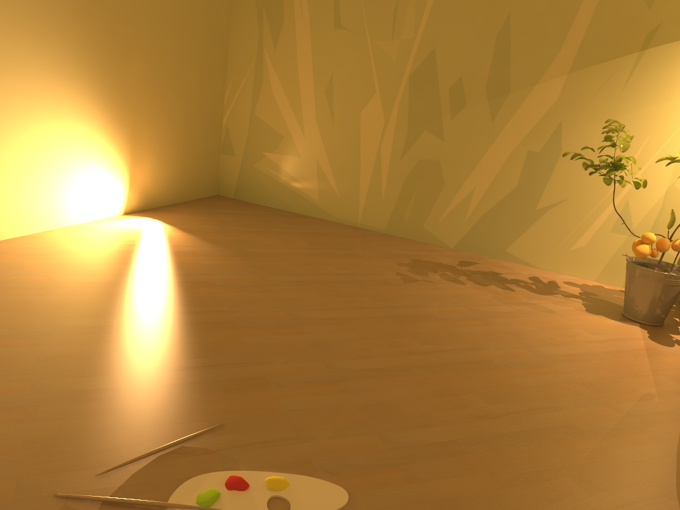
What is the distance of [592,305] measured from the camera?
9.00 ft

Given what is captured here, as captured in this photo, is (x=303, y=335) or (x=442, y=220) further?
(x=442, y=220)

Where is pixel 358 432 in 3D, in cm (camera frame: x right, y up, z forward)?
(5, -45, 148)

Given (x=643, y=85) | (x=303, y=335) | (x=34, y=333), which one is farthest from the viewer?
(x=643, y=85)

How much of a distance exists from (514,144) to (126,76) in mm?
2037

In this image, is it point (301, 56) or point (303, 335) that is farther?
point (301, 56)

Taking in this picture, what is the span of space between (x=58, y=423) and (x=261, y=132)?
8.68ft

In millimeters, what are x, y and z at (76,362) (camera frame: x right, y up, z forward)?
(-727, -296, 1623)

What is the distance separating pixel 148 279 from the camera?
2.29 m

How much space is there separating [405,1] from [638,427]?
2474 mm

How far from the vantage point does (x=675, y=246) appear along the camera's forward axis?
8.23 ft

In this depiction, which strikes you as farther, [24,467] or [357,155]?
[357,155]

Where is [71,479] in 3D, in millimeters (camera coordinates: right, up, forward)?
(-540, -452, 1183)

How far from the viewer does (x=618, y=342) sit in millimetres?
2331

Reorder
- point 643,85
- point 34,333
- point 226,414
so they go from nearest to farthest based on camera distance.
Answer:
point 226,414, point 34,333, point 643,85

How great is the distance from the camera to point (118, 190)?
3.07 meters

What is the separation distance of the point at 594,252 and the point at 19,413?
9.06 feet

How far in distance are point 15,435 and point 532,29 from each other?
9.42 ft

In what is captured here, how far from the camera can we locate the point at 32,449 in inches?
49.5

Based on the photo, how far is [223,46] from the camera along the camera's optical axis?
3.63 m

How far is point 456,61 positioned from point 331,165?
0.94 m

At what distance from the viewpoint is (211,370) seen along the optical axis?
168 centimetres

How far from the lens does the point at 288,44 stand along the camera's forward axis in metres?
3.53
